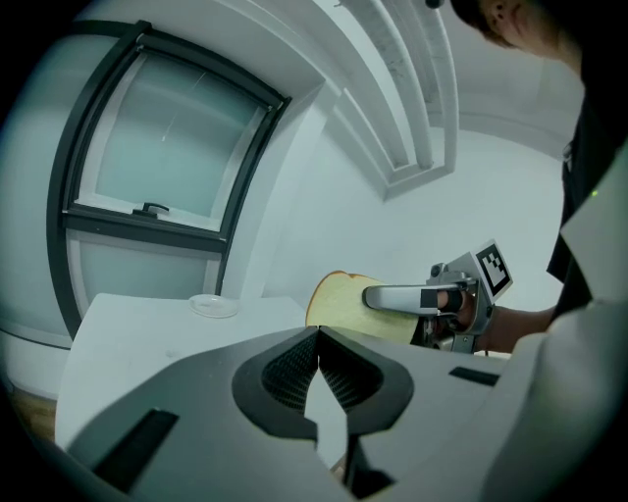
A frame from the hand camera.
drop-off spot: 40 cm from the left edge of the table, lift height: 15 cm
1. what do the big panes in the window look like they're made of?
they look like frosted glass.
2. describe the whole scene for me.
it's a plain white room with a dark-framed frosted window on the left and pipes running along the ceiling. a person on the right, partly out of view, is using a hand-held gripper with a black and white marker on it to hold a slice of bread. a small round dish sits on the white table, and the camera's own gripper jaws are in the foreground.
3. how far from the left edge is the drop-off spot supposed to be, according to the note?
40 cm
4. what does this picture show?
a fisheye view from a gripper over a white table, with a person using another gripper to hold a slice of bread.
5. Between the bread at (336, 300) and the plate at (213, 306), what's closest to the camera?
bread
